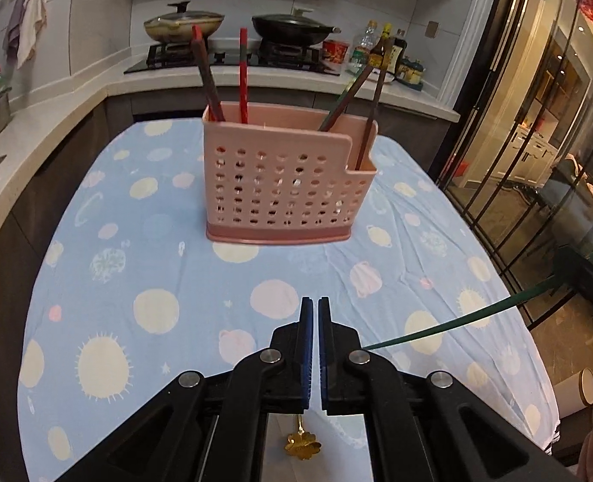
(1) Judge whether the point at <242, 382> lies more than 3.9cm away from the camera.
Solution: Yep
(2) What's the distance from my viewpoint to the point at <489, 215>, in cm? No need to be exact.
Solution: It's roughly 197cm from the lens.
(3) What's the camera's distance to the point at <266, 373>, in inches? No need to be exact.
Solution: Roughly 3in from the viewpoint.
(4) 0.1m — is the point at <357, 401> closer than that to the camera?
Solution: Yep
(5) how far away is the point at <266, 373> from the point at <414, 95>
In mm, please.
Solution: roughly 1143mm
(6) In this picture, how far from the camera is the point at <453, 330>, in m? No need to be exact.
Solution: It's about 0.27m away.
